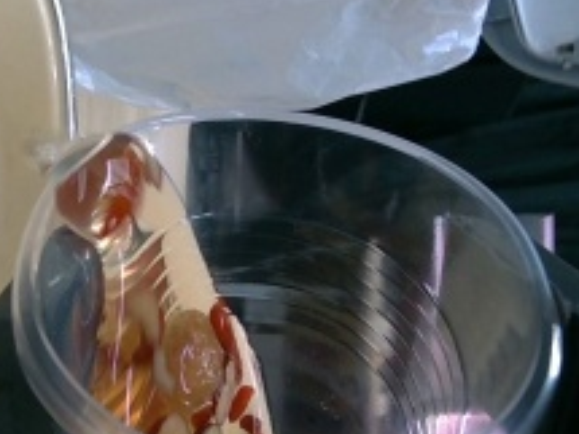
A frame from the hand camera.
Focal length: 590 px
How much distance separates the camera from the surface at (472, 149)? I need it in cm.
217.5 centimeters
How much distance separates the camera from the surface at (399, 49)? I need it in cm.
21.3 centimeters
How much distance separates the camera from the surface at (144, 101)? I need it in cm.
26.0 centimeters
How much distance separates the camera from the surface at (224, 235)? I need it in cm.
14.5 centimeters
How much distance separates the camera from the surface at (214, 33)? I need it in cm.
20.2 centimeters
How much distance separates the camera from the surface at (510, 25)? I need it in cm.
31.1 centimeters
